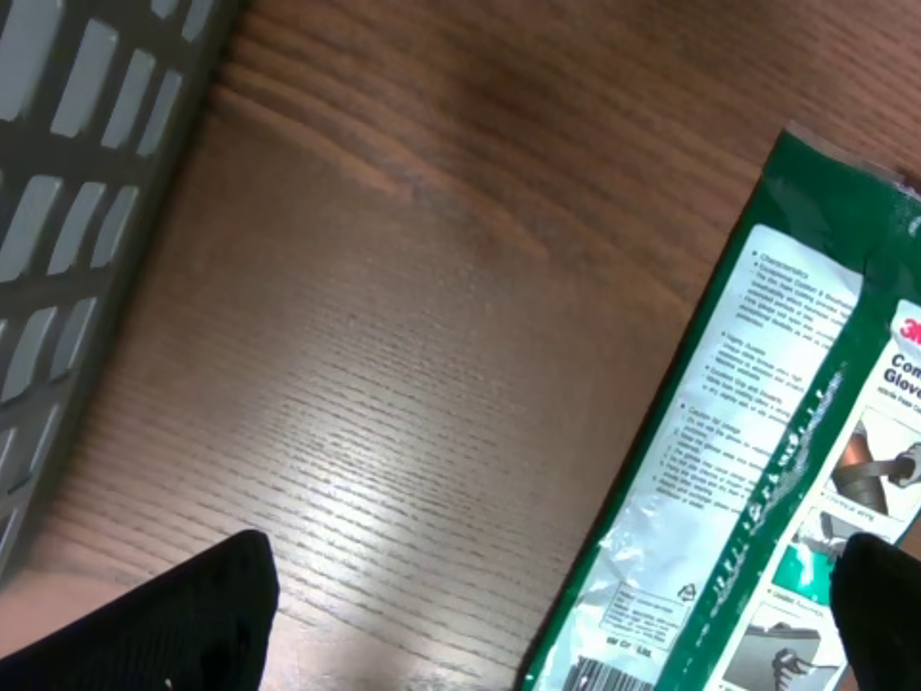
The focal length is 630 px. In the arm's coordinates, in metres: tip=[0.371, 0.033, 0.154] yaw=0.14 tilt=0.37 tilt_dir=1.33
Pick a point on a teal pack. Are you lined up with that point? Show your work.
Teal pack: pixel (872, 304)
Where the gripper would land: (491, 386)
Offset right in the picture ≈ 0.155 m
Offset up in the picture ≈ 0.034 m
Picture right, in the arm's axes = (cos(yaw), sin(yaw)) = (cos(0.14), sin(0.14)) = (0.990, 0.140)
Picture up, in the arm's axes = (-sin(yaw), cos(yaw)) = (-0.140, 0.990)
Move = offset right × picture right + offset up × picture up = 0.155 × (0.990, 0.140) + 0.034 × (-0.140, 0.990) = (0.149, 0.055) m
New position = tip + move = (0.371, 0.033) + (0.149, 0.055) = (0.520, 0.088) m
Distance to move = √(0.149² + 0.055²) = 0.159 m
Lined up (within 0.02 m)? 0.159 ≥ 0.02, so no
